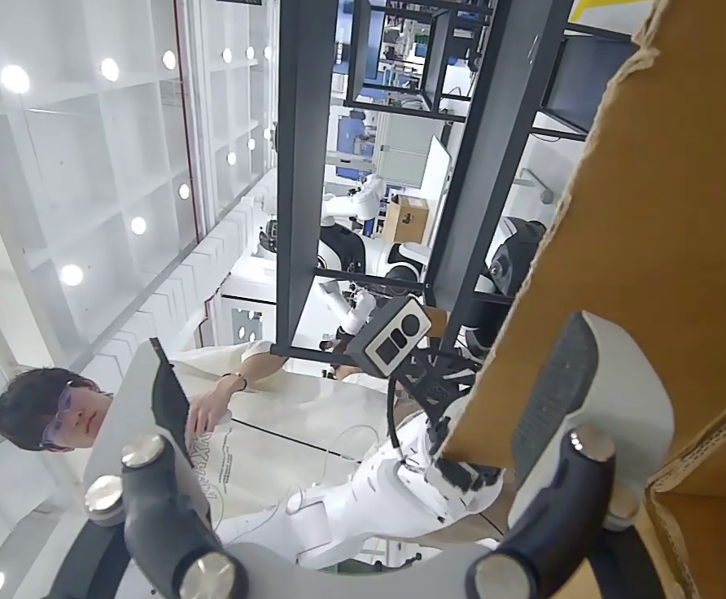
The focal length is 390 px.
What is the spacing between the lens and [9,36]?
2776mm

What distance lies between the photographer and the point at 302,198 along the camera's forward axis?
671mm

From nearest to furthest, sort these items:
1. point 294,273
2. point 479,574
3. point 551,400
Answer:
point 479,574 → point 551,400 → point 294,273

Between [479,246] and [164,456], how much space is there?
1.910ft

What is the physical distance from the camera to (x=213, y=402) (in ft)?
2.67

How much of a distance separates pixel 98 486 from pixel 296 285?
680mm

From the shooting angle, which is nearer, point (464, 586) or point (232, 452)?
point (464, 586)

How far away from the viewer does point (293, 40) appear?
1.673 feet

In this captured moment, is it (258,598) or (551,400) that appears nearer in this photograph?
(258,598)

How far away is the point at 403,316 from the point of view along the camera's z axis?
1.042 ft

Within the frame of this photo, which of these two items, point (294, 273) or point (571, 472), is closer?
point (571, 472)

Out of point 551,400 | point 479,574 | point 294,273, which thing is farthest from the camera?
point 294,273

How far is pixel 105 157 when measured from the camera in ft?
12.83

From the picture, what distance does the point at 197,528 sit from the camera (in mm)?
67

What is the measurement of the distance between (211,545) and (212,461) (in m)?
0.86

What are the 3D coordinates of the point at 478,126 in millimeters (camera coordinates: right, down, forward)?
(206, -309, 709)

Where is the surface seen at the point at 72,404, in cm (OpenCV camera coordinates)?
(-59.1, 21.8, 79.0)

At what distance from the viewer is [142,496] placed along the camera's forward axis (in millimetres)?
71

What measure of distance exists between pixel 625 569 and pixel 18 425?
1.02 m

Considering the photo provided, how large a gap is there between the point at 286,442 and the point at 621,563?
840 mm

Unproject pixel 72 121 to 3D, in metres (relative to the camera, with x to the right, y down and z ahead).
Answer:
(-2.627, -1.566, 3.449)

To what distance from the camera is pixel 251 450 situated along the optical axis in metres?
0.83

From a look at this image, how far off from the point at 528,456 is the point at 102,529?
0.09 m
